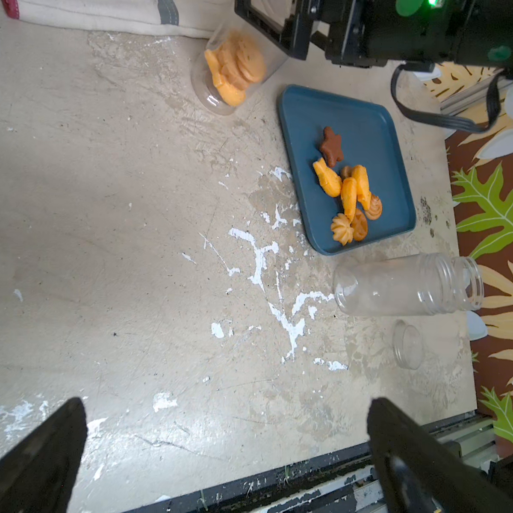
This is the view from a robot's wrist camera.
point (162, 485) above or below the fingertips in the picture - below
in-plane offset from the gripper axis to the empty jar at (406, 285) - 19.4 centimetres to the right, 8.2 centimetres down
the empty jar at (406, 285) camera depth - 31.2 centimetres
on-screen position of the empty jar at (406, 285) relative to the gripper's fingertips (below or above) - above
